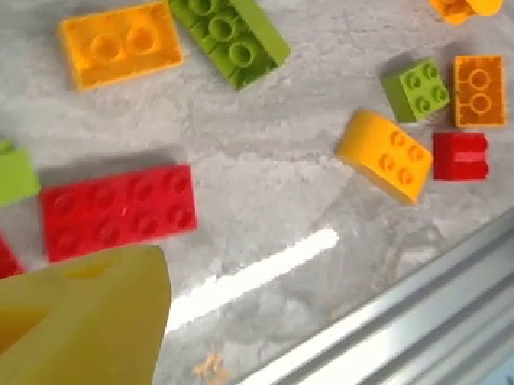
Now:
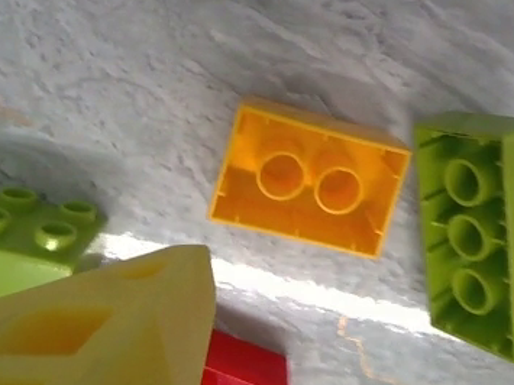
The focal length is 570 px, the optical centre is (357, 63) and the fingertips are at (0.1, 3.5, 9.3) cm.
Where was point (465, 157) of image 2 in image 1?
out of view
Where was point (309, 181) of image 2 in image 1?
[122, 44]
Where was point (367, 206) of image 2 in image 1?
[161, 40]
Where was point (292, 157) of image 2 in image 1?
[105, 36]
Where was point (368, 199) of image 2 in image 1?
[160, 35]
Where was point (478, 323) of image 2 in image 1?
[255, 66]
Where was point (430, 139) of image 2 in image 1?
out of view
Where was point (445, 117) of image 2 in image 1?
out of view
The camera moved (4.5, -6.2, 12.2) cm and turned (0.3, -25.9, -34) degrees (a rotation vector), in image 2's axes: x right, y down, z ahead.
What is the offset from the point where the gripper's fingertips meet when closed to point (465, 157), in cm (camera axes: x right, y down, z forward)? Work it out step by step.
Same point in image 1: out of view, so can't triangulate
Depth ≈ 15.7 cm
Right of the camera = (x - centre x) × depth / focal length = (465 - 357) × 15.7 / 570 = 3.0 cm
Down from the camera = (y - centre y) × depth / focal length = (157 - 63) × 15.7 / 570 = 2.6 cm
Offset = (right, down, depth) - fingertips = (3.0, 2.6, 15.7) - (0.1, 3.5, 9.3) = (2.9, -0.9, 6.4) cm
Would closing now pinch that exact spot? no
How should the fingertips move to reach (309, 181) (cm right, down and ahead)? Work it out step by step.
Same point in image 1: (122, 44)
Lens distortion: small
Without the rotation = (122, 44) rotated by (-0.3, 25.9, 34) degrees = (424, 1)
Shift in y = 1 - 181 = -180 px
Pixels from centre = 1 - 63 = -62 px
Depth = (focal length × move down - pixels from centre × move ahead) / shift = (570 × (-6.2) - (-62) × 12.2) / (-180) = (-3534 - (-756.4)) / (-180) = -2777.6 / (-180) = 15.4 cm
Right of the camera = (x - centre x) × depth / focal length = (309 - 357) × 15.4 / 570 = -1.3 cm
Down from the camera = (y - centre y) × depth / focal length = (181 - 63) × 15.4 / 570 = 3.2 cm
Offset = (right, down, depth) - fingertips = (-1.3, 3.2, 15.4) - (0.1, 3.5, 9.3) = (-1.4, -0.3, 6.1) cm
Would closing now pinch that exact spot? no
